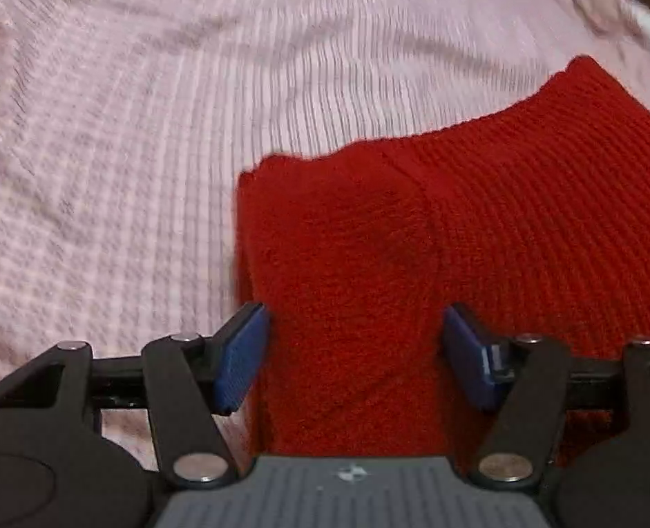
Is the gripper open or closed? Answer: The gripper is open.
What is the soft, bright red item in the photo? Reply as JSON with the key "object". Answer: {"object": "ribbed cloth item"}
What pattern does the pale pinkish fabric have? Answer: Thin stripes
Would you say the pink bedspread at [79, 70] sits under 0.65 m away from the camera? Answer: yes
